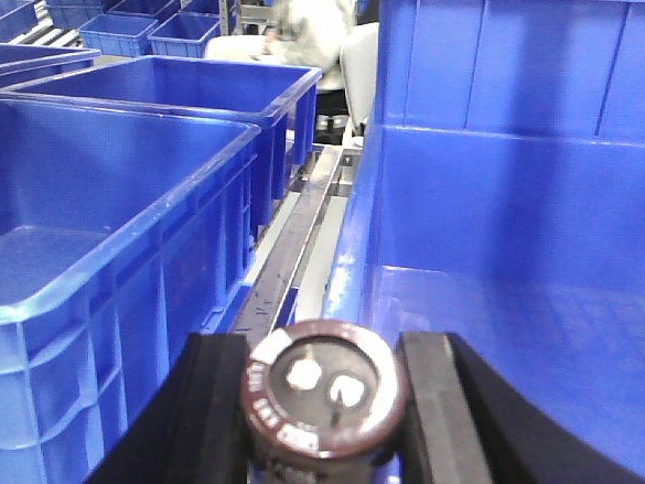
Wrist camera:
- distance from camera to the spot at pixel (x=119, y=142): 61 cm
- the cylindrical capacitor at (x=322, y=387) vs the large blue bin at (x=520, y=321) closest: the cylindrical capacitor
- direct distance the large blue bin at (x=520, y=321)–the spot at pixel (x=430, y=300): 9 cm
